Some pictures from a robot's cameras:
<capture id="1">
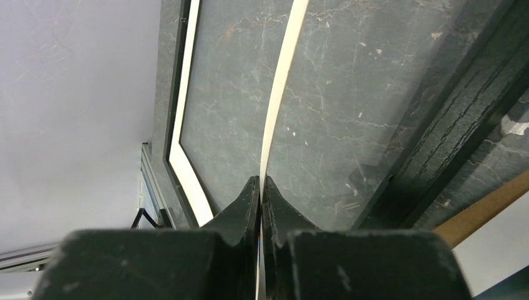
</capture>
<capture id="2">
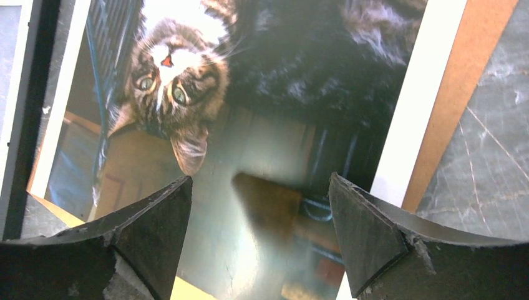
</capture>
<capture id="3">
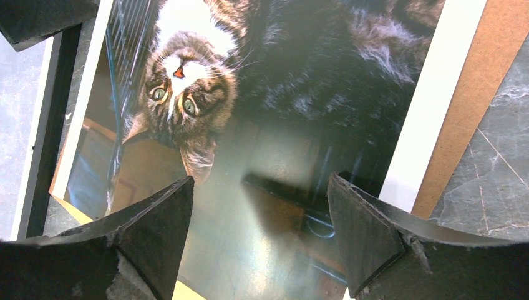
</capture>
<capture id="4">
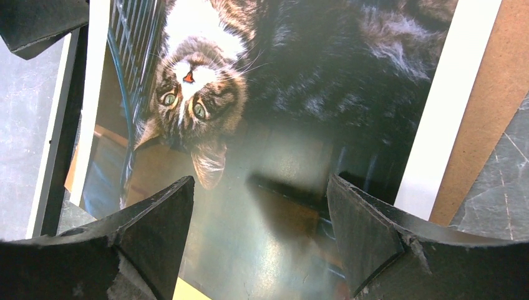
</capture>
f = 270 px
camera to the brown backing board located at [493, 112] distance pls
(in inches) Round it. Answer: Somewhere near 5 inches.
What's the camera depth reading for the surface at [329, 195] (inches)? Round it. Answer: I'd say 6 inches.
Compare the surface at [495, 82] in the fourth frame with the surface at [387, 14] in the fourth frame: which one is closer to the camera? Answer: It's the surface at [495, 82] in the fourth frame.
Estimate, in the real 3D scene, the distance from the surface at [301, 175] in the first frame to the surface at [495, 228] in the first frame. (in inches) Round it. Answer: I'd say 4 inches.
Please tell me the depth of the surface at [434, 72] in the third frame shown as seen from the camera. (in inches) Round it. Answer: 5 inches or so.
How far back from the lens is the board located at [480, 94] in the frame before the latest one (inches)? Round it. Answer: It's roughly 5 inches from the lens.
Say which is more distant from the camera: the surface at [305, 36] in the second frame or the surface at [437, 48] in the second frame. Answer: It would be the surface at [305, 36] in the second frame.
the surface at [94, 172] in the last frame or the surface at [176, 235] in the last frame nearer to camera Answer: The surface at [176, 235] in the last frame, it seems.
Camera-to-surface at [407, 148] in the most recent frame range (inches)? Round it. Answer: Roughly 5 inches.
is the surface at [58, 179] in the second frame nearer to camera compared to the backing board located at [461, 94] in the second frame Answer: nope
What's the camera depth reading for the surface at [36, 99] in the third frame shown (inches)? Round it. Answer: It's 11 inches away.
